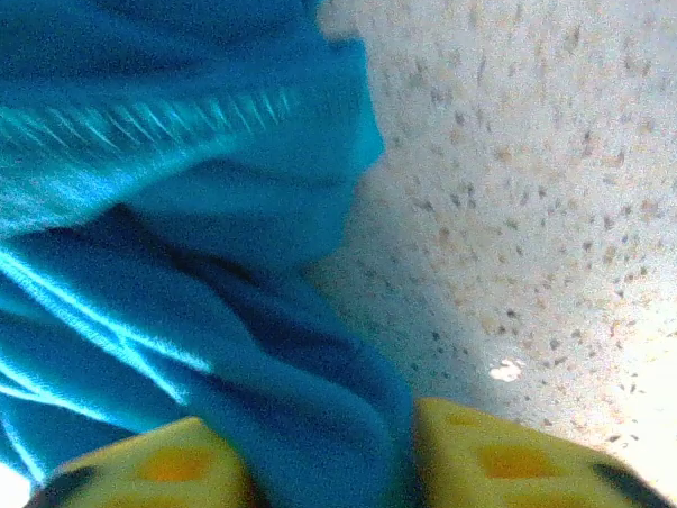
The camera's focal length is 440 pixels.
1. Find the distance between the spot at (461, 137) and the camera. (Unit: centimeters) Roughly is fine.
11 centimeters
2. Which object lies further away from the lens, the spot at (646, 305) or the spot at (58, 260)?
The spot at (646, 305)
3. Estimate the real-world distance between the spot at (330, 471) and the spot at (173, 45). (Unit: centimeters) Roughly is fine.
7 centimeters
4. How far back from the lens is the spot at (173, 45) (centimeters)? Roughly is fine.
7 centimeters
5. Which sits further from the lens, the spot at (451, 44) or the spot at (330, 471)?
The spot at (451, 44)
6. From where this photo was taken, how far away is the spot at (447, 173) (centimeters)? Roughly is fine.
11 centimeters
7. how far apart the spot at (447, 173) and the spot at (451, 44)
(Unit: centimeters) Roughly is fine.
3 centimeters
